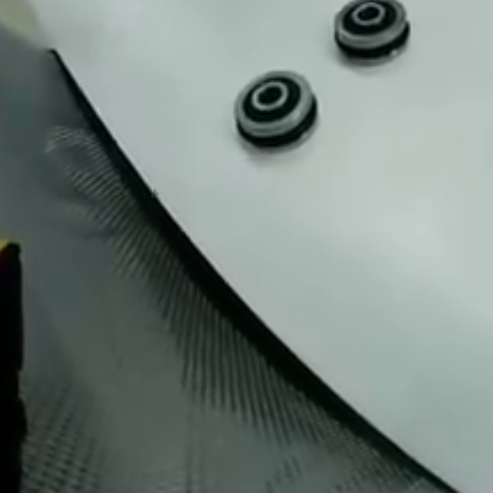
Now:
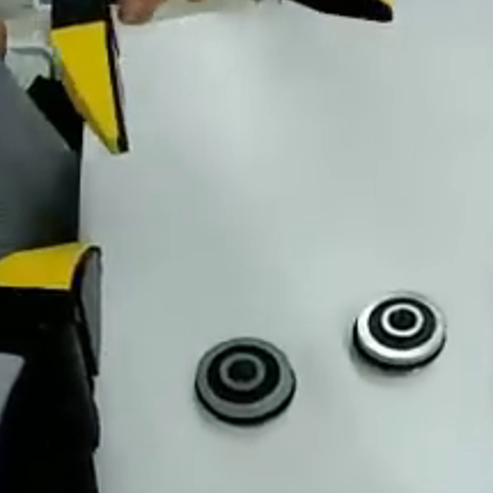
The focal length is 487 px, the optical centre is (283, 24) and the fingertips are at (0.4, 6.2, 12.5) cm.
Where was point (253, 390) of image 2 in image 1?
[282, 107]
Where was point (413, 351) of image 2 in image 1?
[385, 33]
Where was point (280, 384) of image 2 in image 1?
[302, 97]
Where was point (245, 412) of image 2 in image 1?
[281, 128]
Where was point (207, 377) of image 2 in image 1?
[243, 110]
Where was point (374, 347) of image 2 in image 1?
[352, 38]
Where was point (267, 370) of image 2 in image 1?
[289, 89]
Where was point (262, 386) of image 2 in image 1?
[288, 101]
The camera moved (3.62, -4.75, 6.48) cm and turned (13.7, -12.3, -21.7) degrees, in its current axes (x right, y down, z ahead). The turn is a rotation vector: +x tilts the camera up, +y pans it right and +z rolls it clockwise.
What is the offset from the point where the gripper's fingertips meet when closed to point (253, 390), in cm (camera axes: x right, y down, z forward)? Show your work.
In image 1: (282, 107)
Lens distortion: too large to triangulate
Depth by eye: about 15.7 cm
Right of the camera: about -1.2 cm
Down from the camera: about 14.9 cm
Offset = (right, down, depth) - fingertips = (-1.2, 14.9, 15.7) - (0.4, 6.2, 12.5) = (-1.6, 8.7, 3.2) cm
Would closing now pinch that exact spot? no
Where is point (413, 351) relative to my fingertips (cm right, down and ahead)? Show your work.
In image 1: (385, 33)
Lens distortion: too large to triangulate
Depth by eye: about 17.0 cm
Right of the camera: about 5.6 cm
Down from the camera: about 14.1 cm
Offset = (right, down, depth) - fingertips = (5.6, 14.1, 17.0) - (0.4, 6.2, 12.5) = (5.2, 7.9, 4.5) cm
Would closing now pinch that exact spot? no
